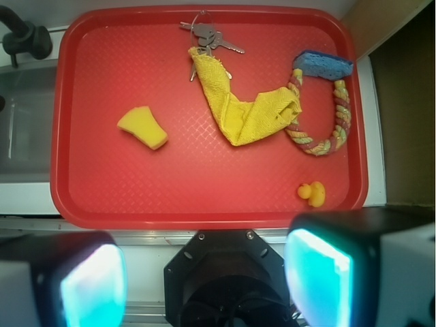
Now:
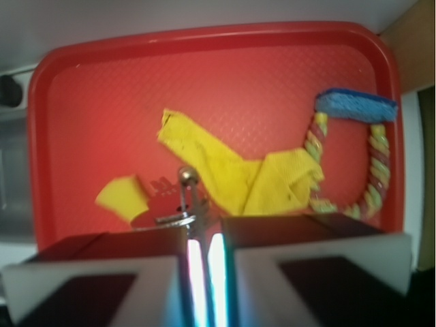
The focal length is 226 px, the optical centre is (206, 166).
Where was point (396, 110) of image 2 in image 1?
[352, 66]
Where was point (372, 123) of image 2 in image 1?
[335, 80]
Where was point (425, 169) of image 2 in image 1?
[379, 118]
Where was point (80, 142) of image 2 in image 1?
[103, 86]
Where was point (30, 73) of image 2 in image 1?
[62, 31]
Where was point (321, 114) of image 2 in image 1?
[297, 69]
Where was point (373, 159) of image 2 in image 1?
[338, 106]
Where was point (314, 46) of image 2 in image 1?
[291, 26]
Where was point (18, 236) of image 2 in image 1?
[30, 170]
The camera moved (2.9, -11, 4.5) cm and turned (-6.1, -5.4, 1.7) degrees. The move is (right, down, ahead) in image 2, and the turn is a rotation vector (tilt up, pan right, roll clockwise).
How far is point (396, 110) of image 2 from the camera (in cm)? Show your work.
Same point in image 1: (352, 66)
Lens distortion: too large to triangulate
Depth ≈ 19.9 cm
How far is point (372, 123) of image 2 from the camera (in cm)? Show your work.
Same point in image 1: (335, 80)
Lens distortion: too large to triangulate
Depth ≈ 22.2 cm
